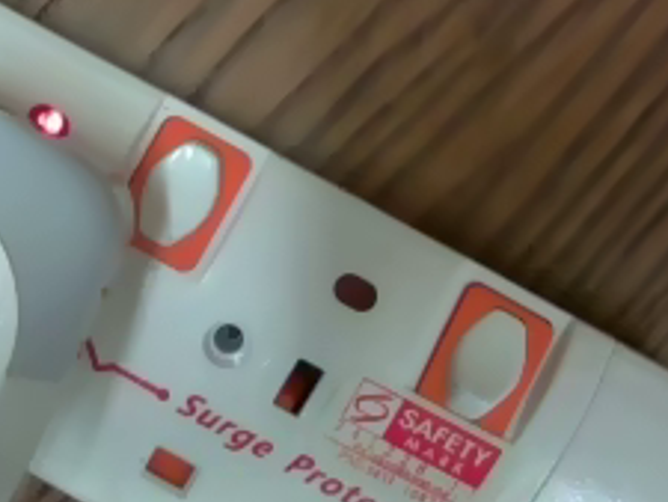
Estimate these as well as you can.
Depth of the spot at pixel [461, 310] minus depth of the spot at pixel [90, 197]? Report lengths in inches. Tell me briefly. 1.4 in behind.
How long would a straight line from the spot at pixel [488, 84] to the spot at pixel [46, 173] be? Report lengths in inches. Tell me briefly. Somewhere around 3.4 in.
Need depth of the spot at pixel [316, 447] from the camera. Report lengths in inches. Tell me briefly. Roughly 6.1 in from the viewpoint.
